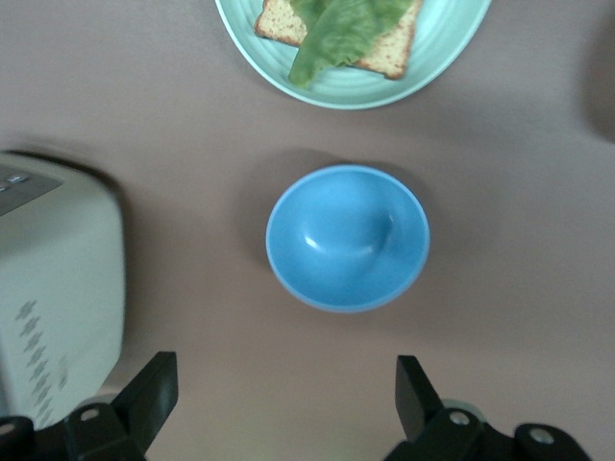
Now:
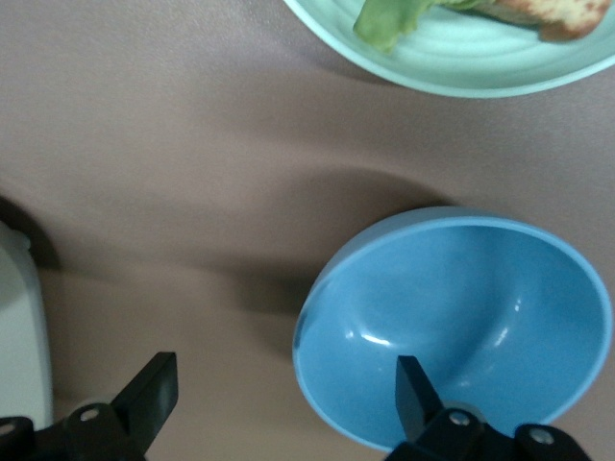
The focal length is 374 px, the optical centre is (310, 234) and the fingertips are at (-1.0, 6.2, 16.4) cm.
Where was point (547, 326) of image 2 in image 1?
[408, 233]
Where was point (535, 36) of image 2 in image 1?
[382, 76]
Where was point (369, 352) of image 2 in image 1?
[311, 251]
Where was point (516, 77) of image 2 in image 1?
[373, 97]
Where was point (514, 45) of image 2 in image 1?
[373, 81]
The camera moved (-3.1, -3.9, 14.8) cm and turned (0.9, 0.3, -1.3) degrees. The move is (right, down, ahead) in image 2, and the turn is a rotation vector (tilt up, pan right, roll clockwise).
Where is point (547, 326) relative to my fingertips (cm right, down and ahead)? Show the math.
Match in image 1: (408, 233)
Lens distortion: small
Corrected for the turn = (408, 233) rotated by (-0.9, -0.3, 1.3) degrees = (406, 241)
Disparity in x = 406 - 547 = -141 px
Pixels from centre = 406 - 310 = 96 px
Depth = (focal length * move right - pixels from centre * move ahead) / disparity = (374 * (-3.1) - 96 * 14.8) / (-141) = (-1159.4 - 1420.8) / (-141) = -2580.2 / (-141) = 18.3 cm
Right of the camera = (x - centre x) * depth / focal length = (547 - 310) * 18.3 / 374 = 11.6 cm
Down from the camera = (y - centre y) * depth / focal length = (326 - 234) * 18.3 / 374 = 4.5 cm
From the fingertips = (right, down, depth) - fingertips = (11.6, 4.5, 18.3) - (-1.0, 6.2, 16.4) = (12.6, -1.7, 1.9) cm
If I closed now, would that point be between the fingertips? no
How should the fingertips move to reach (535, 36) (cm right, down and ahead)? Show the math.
Match in image 1: (382, 76)
Lens distortion: small
Corrected for the turn = (382, 76) rotated by (-0.9, -0.3, 1.3) degrees = (383, 85)
Disparity in x = 383 - 535 = -152 px
Pixels from centre = 383 - 310 = 73 px
Depth = (focal length * move right - pixels from centre * move ahead) / disparity = (374 * (-3.1) - 73 * 14.8) / (-152) = (-1159.4 - 1080.4) / (-152) = -2239.8 / (-152) = 14.7 cm
Right of the camera: about 9.0 cm
Down from the camera: about -7.9 cm
From the fingertips = (right, down, depth) - fingertips = (9.0, -7.9, 14.7) - (-1.0, 6.2, 16.4) = (10.0, -14.1, -1.7) cm
If I closed now, would that point be between the fingertips? no
